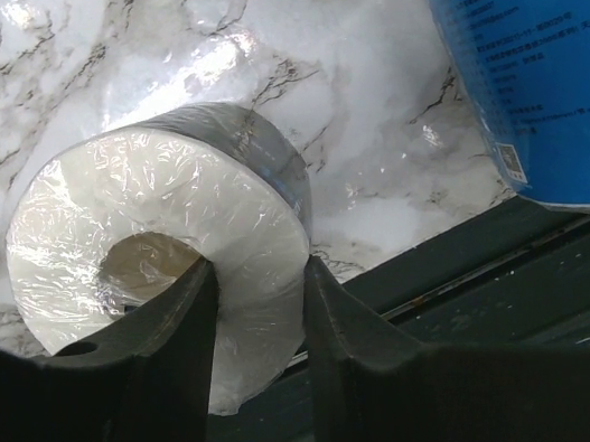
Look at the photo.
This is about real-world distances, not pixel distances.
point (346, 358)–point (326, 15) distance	18.0 cm
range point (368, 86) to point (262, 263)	12.0 cm
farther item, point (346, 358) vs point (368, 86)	Point (368, 86)
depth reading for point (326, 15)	20.5 cm
